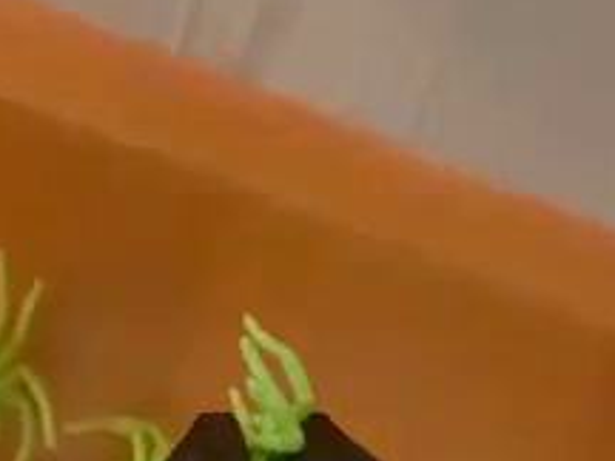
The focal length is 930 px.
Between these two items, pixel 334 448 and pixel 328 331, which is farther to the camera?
pixel 328 331

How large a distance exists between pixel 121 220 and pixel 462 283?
0.168ft

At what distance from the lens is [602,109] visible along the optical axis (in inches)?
5.62

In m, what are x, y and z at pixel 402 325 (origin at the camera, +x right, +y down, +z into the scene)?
(0.014, 0.014, 0.140)

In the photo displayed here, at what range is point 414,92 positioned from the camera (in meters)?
0.14

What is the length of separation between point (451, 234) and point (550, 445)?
0.124ft

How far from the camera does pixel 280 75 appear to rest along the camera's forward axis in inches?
5.19

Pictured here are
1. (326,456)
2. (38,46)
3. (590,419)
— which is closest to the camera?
(326,456)

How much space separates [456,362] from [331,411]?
0.02 metres

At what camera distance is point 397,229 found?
0.14 meters

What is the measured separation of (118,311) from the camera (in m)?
0.13

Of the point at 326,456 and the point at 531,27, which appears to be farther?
the point at 531,27

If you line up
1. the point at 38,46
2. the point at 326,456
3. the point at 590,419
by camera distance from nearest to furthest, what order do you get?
1. the point at 326,456
2. the point at 38,46
3. the point at 590,419

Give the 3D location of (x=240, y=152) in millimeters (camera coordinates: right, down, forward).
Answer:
(-10, -11, 132)

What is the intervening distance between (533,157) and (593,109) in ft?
0.04

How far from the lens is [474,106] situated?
5.45 inches

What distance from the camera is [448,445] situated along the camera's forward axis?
0.14 meters

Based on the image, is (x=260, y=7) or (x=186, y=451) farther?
(x=260, y=7)

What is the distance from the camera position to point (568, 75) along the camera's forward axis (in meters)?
0.14

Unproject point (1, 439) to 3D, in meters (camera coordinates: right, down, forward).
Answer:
(-0.044, 0.030, 0.126)

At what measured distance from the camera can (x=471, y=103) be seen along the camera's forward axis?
138mm

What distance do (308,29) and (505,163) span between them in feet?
0.11

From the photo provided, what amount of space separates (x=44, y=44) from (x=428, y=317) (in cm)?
6.8
